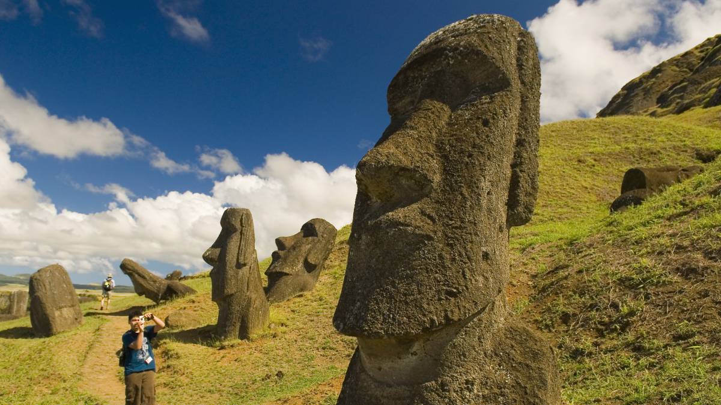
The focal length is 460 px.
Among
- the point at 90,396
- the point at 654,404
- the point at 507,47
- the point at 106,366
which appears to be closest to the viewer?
the point at 507,47

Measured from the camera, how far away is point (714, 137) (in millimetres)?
25422

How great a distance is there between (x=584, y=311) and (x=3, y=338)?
14.6 metres

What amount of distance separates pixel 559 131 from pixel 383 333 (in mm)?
34299

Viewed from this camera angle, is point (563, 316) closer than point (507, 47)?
No

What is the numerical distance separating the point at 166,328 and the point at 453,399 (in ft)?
37.0

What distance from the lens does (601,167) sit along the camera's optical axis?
23500mm

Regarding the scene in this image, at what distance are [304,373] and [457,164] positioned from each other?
655cm

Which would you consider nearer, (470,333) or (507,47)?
(470,333)

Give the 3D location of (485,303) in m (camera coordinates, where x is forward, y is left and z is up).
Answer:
(2.63, -0.72, -0.58)

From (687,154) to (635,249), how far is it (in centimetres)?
1959

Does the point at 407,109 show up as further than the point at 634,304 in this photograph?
No

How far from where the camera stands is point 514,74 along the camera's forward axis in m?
3.24

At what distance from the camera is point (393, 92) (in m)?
3.53

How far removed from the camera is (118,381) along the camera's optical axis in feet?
30.2

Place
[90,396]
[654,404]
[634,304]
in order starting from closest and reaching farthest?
1. [654,404]
2. [634,304]
3. [90,396]

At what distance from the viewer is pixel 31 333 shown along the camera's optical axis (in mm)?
12828

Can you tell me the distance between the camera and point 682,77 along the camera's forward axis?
192 feet

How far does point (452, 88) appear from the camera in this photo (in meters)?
3.18

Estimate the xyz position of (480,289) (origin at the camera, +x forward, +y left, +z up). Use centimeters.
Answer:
(262, -69, -50)

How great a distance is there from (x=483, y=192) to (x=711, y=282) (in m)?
4.80

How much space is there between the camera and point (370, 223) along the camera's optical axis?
109 inches

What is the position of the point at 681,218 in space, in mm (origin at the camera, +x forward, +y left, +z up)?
(8203, -5775, -287)
